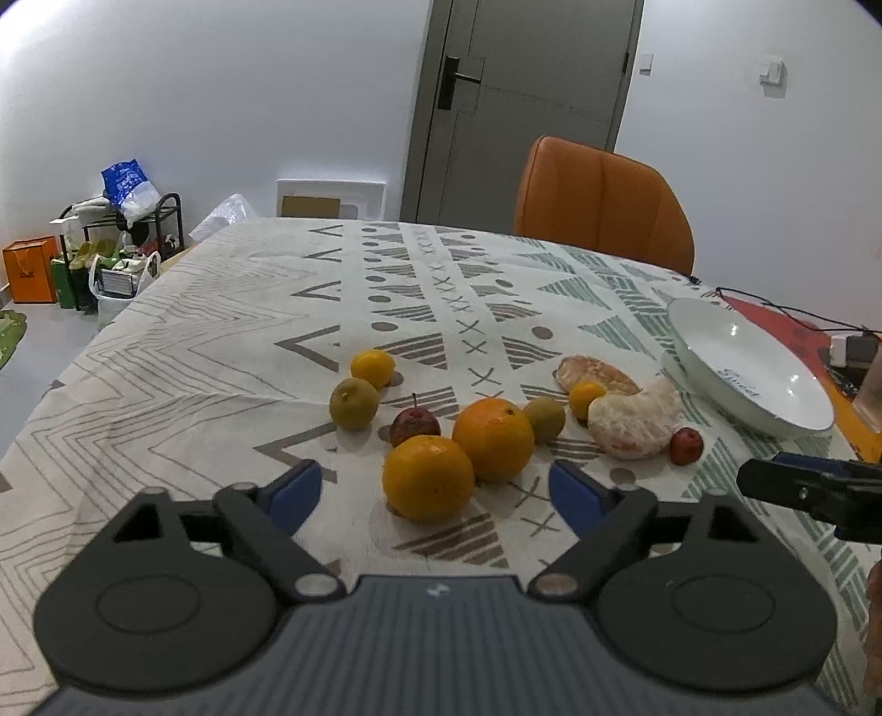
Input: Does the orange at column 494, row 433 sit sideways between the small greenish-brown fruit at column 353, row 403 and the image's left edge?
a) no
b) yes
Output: a) no
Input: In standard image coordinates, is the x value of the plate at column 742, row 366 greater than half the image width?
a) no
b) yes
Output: b) yes
